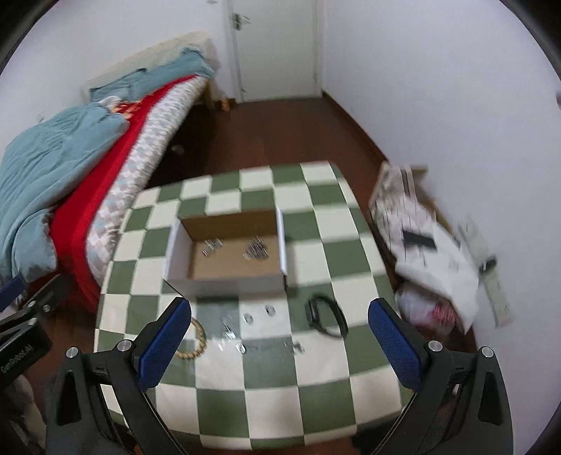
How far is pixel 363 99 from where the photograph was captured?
4.047 ft

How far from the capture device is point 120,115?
68.6 cm

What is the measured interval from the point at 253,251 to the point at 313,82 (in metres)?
2.28

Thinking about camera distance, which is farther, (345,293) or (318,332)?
(345,293)

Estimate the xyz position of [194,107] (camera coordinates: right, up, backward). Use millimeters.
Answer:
(-929, 1434, -1938)

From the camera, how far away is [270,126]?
5.194ft

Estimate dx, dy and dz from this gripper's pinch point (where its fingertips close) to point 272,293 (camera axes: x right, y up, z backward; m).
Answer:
(-0.011, -0.052, -0.209)

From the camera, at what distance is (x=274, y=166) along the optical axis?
4.109 ft

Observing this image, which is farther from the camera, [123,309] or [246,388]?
[123,309]

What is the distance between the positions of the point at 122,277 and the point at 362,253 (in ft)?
1.58

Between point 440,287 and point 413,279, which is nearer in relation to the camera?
point 440,287

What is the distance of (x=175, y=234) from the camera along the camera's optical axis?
33.2cm

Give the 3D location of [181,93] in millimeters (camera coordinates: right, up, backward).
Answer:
(-628, 932, -1056)

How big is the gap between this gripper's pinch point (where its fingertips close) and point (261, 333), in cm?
20.7

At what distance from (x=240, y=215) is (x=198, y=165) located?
115.2 centimetres

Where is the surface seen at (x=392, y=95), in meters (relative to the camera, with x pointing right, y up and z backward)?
(0.632, 0.799, -0.891)

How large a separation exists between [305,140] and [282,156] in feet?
0.88

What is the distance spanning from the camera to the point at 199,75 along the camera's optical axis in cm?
133.9

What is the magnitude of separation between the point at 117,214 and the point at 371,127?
4.905 ft

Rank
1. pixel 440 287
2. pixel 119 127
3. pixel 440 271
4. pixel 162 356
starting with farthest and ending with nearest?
pixel 119 127 > pixel 440 271 > pixel 440 287 > pixel 162 356

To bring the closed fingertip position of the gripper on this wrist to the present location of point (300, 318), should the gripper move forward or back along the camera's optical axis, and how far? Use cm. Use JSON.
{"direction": "forward", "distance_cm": 18.5}

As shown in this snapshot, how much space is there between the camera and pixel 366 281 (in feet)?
1.13

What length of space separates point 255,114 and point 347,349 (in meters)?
1.99

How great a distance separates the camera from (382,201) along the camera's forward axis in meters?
0.75

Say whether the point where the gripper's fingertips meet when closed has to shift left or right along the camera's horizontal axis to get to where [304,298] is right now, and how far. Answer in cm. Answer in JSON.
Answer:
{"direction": "right", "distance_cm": 3.9}

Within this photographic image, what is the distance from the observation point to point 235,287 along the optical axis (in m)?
0.31

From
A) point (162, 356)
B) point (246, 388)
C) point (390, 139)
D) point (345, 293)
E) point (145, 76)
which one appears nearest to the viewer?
point (162, 356)
